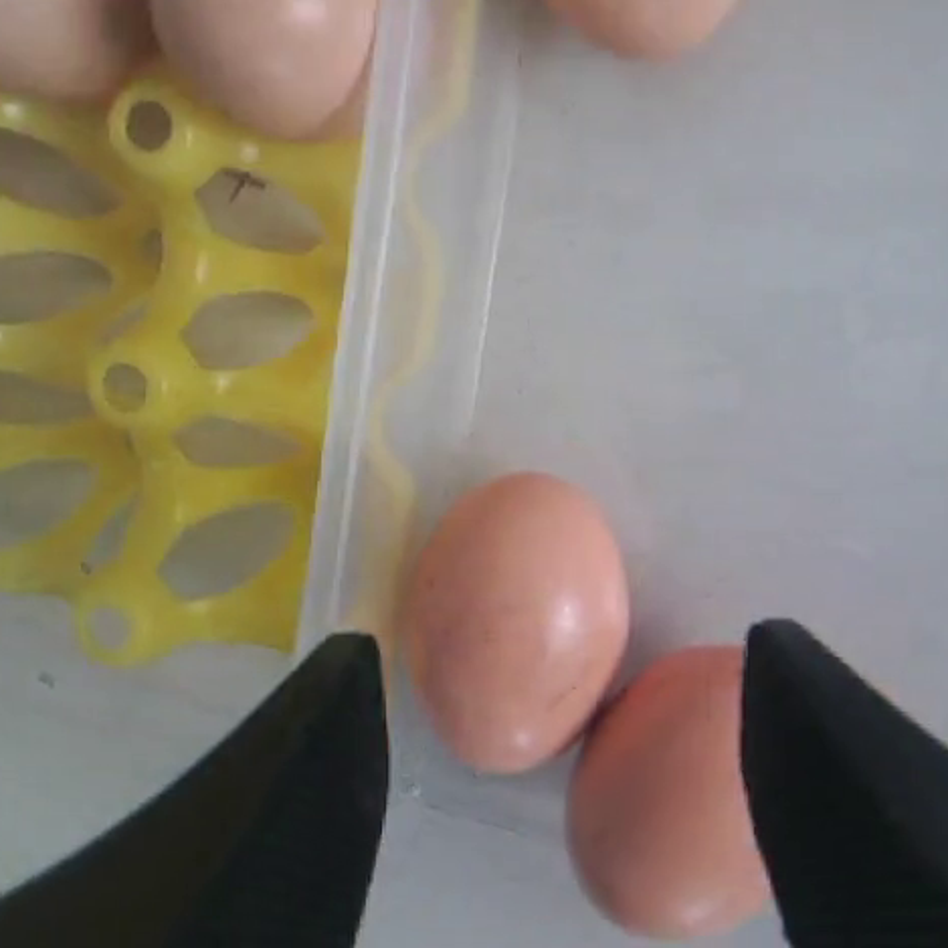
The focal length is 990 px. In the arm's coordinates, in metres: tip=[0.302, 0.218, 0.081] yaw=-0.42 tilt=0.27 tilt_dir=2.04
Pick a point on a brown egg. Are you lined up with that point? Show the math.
Brown egg: pixel (514, 623)
Spot straight below the gripper: (642, 496)
Error right in the image ~ -0.018 m
Error up in the image ~ -0.014 m
Image right, in the arm's axes = (cos(yaw), sin(yaw)) = (cos(-0.42), sin(-0.42)) = (0.913, -0.408)
Image up, in the arm's axes = (-sin(yaw), cos(yaw)) = (0.408, 0.913)
Move = error right * image right + error up * image up = -0.018 * (0.913, -0.408) + (-0.014) * (0.408, 0.913) = (-0.022, -0.005) m
Goal = tip + move = (0.302, 0.218) + (-0.022, -0.005) = (0.280, 0.213) m
Length of the move = sqrt((-0.022)**2 + (-0.005)**2) = 0.023 m
Lined up (within 0.02 m)? 0.023 >= 0.02, so no
